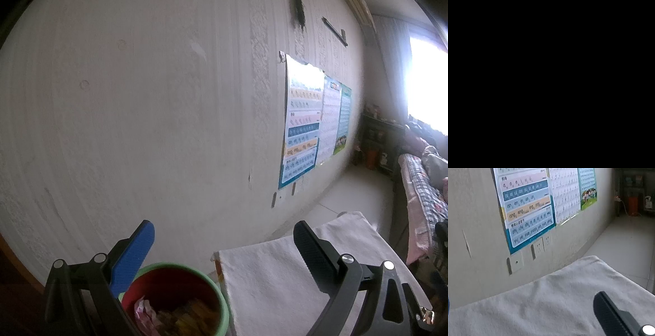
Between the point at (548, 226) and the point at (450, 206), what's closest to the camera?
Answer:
That would be the point at (450, 206).
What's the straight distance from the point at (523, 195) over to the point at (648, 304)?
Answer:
Around 68.0 cm.
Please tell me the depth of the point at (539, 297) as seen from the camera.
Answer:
I'd say 45.2 cm.
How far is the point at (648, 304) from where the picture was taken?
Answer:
It's roughly 37.9 cm from the lens.
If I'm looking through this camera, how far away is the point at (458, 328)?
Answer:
That's 35.8 cm.
